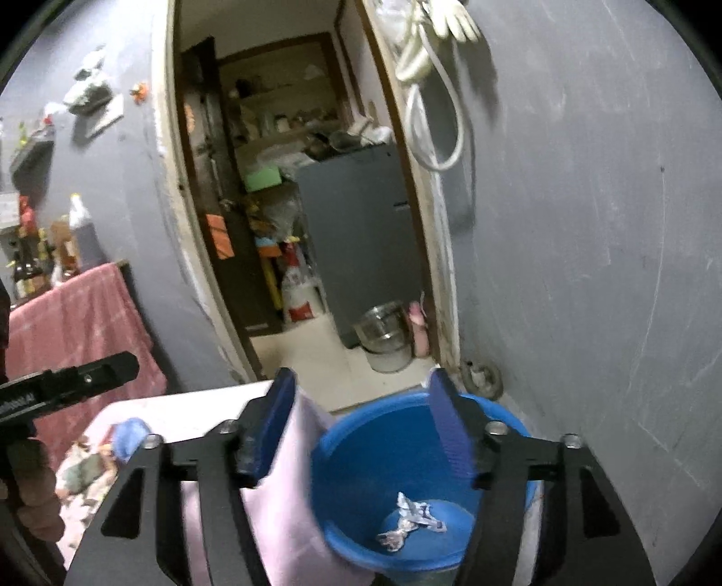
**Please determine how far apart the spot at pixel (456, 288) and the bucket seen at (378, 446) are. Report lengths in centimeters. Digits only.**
60.9

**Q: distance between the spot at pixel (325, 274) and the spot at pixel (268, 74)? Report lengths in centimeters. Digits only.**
170.1

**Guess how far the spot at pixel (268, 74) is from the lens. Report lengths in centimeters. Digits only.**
147.3

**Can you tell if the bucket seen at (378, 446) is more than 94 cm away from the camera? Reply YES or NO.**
NO

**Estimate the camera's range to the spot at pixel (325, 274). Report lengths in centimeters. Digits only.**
113.6

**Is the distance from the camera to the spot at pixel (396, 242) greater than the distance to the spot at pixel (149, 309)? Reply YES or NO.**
YES

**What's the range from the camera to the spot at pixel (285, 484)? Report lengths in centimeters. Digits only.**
20.2

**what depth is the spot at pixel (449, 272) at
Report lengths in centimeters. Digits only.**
83.0

